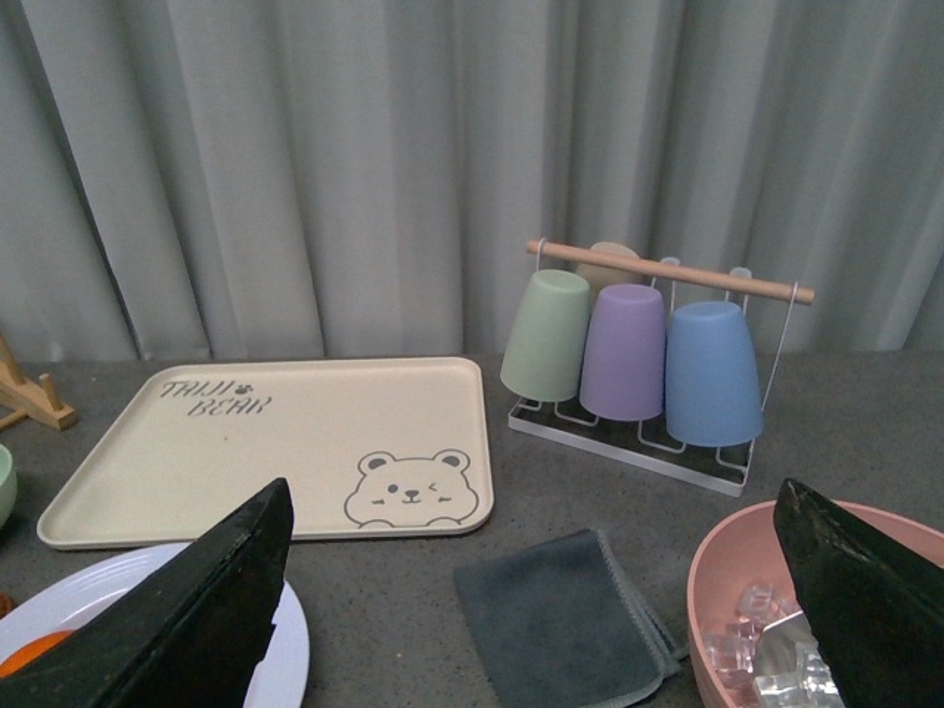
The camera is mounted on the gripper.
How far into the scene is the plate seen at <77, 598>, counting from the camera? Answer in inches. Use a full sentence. The z-distance from the camera to the plate seen at <77, 598> is 16.0 inches.
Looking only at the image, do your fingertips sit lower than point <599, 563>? No.
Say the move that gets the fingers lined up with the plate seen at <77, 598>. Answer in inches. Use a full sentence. You point straight at the plate seen at <77, 598> after moving 11.2 inches to the left and 10.9 inches down.
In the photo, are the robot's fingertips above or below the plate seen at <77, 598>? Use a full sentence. In the photo, the robot's fingertips are above the plate seen at <77, 598>.
